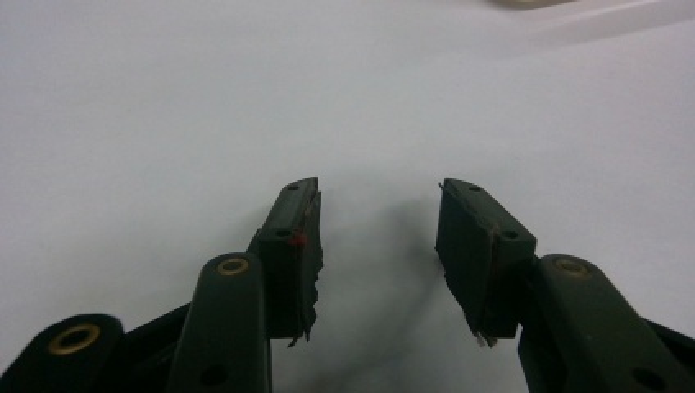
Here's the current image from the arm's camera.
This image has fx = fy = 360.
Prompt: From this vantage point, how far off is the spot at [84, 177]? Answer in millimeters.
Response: 109 mm

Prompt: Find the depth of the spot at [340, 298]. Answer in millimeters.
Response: 96 mm

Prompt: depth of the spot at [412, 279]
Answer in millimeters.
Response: 97 mm

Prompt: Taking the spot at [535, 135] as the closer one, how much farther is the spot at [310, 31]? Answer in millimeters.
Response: 38 mm

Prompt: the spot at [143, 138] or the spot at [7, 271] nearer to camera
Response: The spot at [7, 271]

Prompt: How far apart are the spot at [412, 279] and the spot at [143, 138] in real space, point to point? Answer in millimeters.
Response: 100 mm

